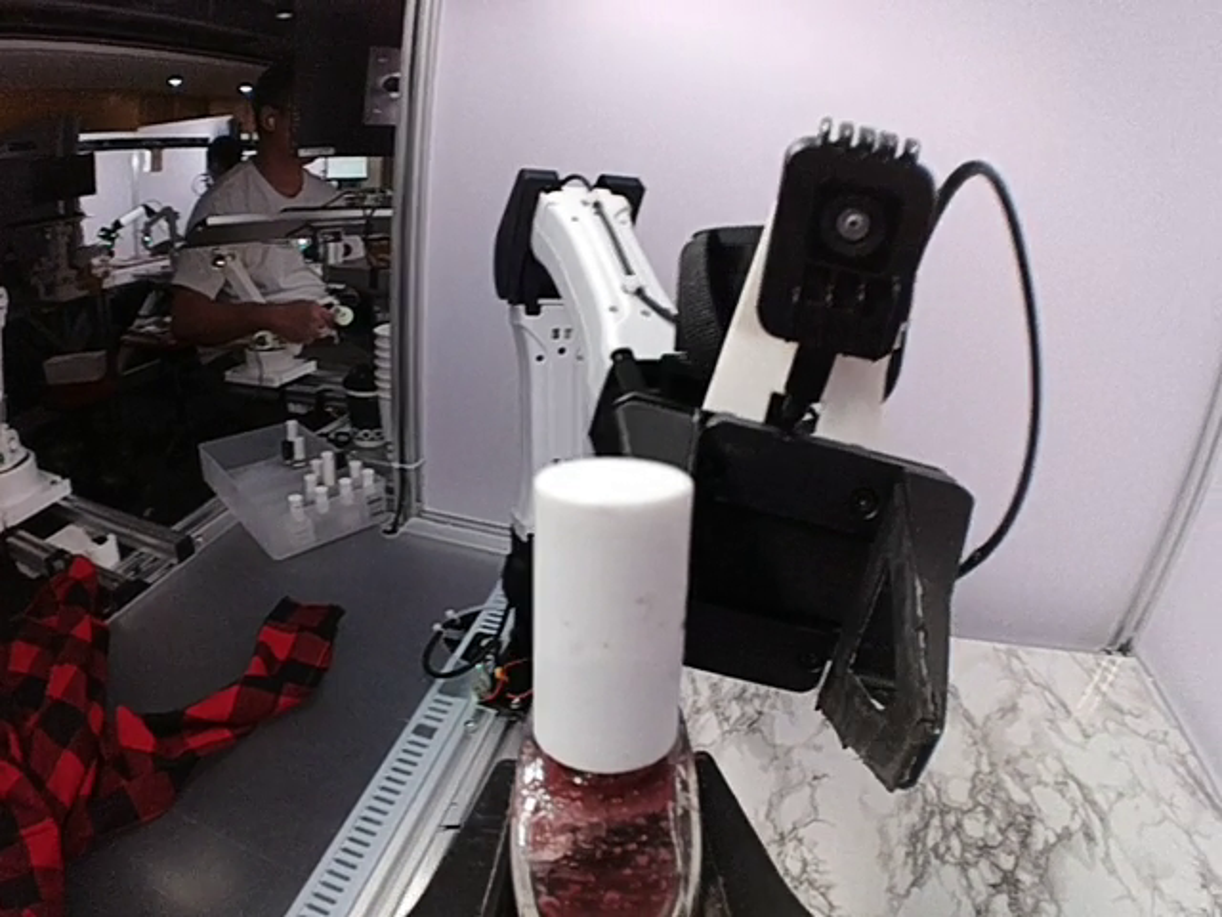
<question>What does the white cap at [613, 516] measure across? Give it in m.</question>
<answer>0.015 m.</answer>
